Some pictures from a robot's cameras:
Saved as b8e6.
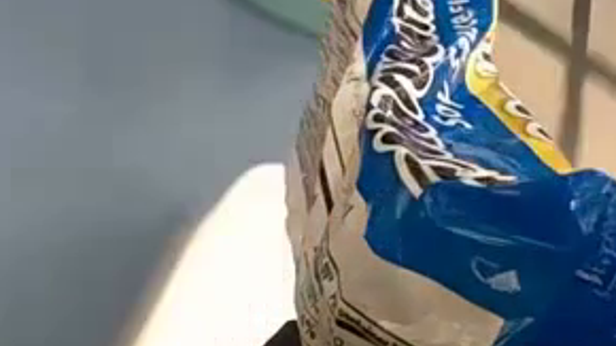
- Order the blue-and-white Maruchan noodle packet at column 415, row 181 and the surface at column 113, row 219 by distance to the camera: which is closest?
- The blue-and-white Maruchan noodle packet at column 415, row 181.
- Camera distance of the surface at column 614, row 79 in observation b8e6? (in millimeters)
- 2029 mm.
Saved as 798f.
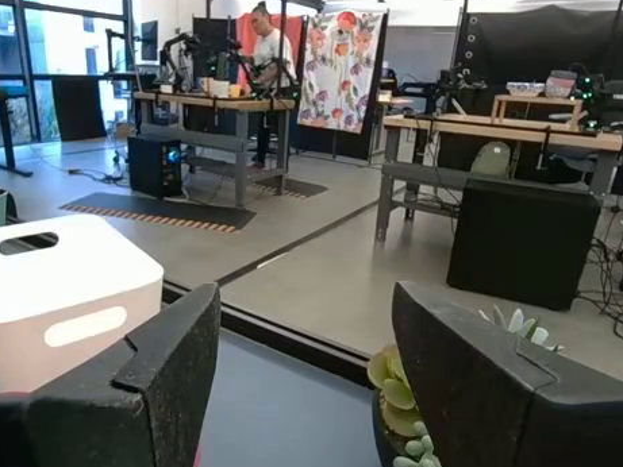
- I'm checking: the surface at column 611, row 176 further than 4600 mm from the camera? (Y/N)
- N.
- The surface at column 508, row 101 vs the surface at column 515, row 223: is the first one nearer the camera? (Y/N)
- N.
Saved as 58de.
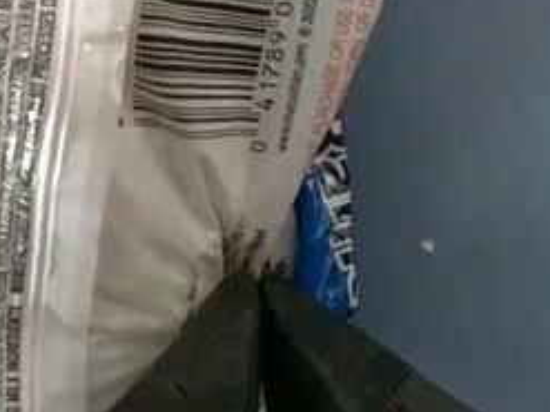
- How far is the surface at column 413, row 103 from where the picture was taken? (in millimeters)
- 99 mm.
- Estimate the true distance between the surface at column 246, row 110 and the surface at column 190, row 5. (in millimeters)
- 16 mm.
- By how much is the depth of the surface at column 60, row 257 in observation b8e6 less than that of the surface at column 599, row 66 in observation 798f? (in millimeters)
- 2333 mm.
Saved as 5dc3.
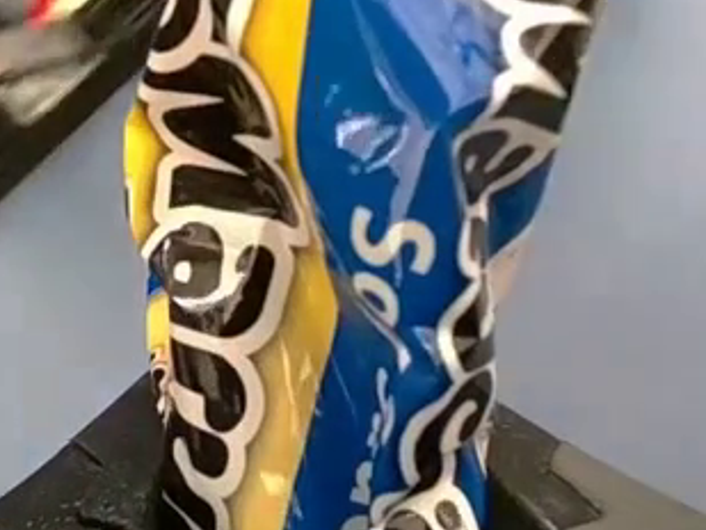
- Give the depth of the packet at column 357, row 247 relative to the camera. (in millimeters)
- 63 mm.
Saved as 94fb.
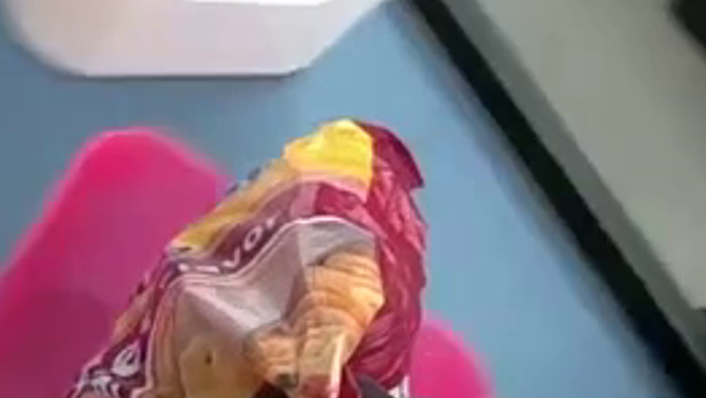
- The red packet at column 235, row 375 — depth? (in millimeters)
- 101 mm.
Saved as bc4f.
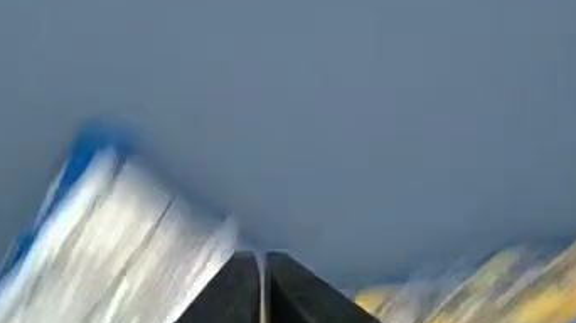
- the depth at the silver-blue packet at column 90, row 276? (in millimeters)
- 181 mm.
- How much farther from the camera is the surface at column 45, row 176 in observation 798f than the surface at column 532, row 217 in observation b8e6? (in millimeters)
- 3446 mm.
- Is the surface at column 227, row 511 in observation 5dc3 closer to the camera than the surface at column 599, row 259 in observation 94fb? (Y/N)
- Y.
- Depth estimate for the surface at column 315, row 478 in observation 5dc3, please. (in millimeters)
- 67 mm.
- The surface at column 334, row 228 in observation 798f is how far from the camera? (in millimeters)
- 3069 mm.
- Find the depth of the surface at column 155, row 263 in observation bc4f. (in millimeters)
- 186 mm.
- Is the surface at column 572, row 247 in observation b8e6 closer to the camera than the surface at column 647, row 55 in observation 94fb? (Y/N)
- Y.
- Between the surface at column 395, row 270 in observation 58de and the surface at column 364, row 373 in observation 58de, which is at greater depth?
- The surface at column 395, row 270 in observation 58de.
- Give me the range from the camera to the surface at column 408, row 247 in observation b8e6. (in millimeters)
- 74 mm.
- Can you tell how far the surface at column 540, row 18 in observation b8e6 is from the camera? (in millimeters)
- 1908 mm.
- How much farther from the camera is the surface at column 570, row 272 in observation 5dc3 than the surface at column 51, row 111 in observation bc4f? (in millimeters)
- 67 mm.
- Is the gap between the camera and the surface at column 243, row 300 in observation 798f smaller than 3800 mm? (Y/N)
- Y.
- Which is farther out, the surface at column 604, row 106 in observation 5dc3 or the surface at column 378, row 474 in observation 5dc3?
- The surface at column 604, row 106 in observation 5dc3.
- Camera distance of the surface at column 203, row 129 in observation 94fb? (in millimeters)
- 310 mm.
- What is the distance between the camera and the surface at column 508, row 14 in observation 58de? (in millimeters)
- 97 mm.
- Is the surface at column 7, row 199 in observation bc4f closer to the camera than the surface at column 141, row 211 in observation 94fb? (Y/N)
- Y.
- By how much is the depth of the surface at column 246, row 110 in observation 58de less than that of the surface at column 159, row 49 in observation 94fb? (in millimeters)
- 191 mm.
